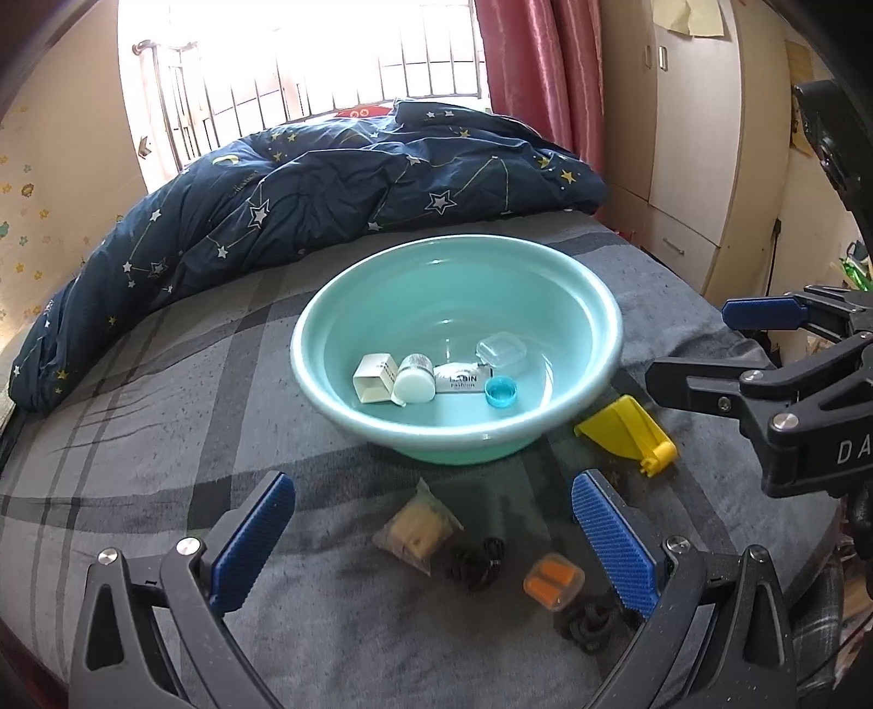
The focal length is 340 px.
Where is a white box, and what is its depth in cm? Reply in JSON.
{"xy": [374, 377], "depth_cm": 29.6}
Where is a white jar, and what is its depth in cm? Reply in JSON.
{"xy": [414, 377], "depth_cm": 29.5}
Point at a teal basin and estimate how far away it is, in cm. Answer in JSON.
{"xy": [458, 430], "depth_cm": 17.3}
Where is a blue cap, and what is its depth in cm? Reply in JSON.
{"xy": [501, 393], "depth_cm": 30.4}
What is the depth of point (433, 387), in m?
0.301
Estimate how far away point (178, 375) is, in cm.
39.5
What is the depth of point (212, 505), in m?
0.248
